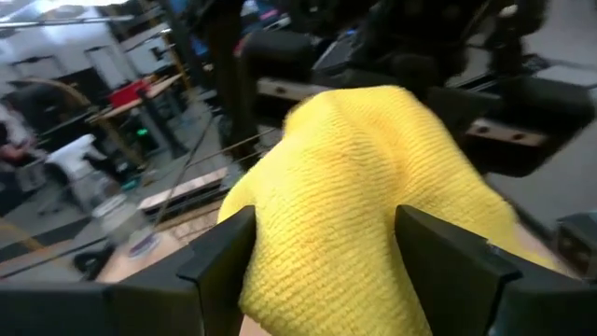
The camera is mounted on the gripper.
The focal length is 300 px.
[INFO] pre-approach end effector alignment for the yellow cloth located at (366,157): Right 1.3 cm, up 2.4 cm
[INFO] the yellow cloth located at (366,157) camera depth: 10.6 cm
